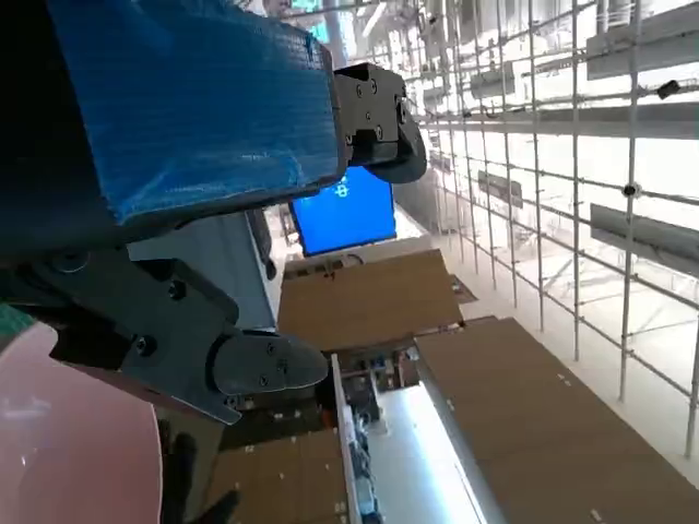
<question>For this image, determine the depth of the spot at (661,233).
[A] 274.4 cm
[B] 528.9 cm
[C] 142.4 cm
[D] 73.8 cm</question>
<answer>A</answer>
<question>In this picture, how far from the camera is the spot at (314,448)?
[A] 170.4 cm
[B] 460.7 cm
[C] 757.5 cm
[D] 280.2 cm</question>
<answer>D</answer>
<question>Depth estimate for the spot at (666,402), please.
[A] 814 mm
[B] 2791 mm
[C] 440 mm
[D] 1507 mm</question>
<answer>B</answer>
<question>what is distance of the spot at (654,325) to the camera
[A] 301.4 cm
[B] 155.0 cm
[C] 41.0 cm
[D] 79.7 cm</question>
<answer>A</answer>
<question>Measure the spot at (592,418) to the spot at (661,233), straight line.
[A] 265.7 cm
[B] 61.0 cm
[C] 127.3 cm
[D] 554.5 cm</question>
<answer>C</answer>
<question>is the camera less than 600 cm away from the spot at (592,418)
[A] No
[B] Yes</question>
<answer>B</answer>
